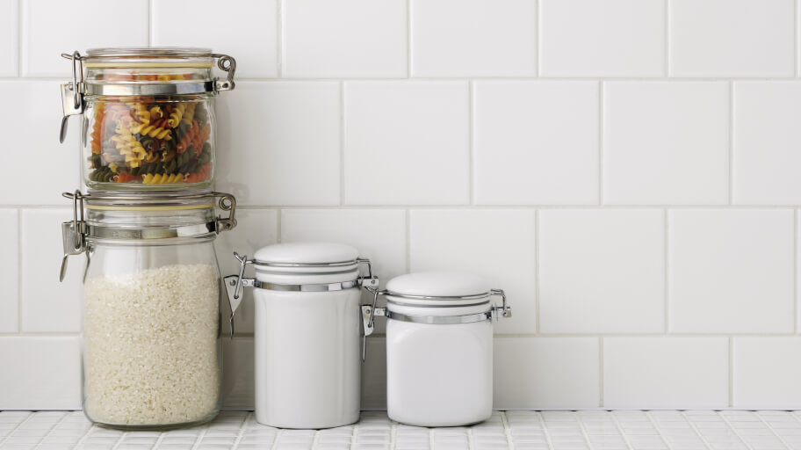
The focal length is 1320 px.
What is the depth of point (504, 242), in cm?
111.9
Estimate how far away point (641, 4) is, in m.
1.112
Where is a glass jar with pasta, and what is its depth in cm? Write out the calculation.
Position in the image: (147, 116)
Opposite edges: (62, 121), (213, 112)
Apparent size = √((213 - 62)² + (121 - 112)²) = 151 px
Actual size ≈ 11.9 cm
Distance = focal length × actual size / apparent size = 1320 × 11.9 / 151 = 104.0 cm
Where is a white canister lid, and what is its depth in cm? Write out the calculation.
Position in the image: (306, 263)
Opposite edges: (253, 263), (358, 261)
Apparent size = √((358 - 253)² + (263 - 261)²) = 105 px
Actual size ≈ 8.3 cm
Distance = focal length × actual size / apparent size = 1320 × 8.3 / 105 = 104.3 cm
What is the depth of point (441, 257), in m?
1.121
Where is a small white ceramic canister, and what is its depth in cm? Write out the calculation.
Position in the image: (306, 332)
Opposite edges: (303, 243), (310, 427)
Apparent size = √((310 - 303)² + (427 - 243)²) = 184 px
Actual size ≈ 14.7 cm
Distance = focal length × actual size / apparent size = 1320 × 14.7 / 184 = 105.5 cm
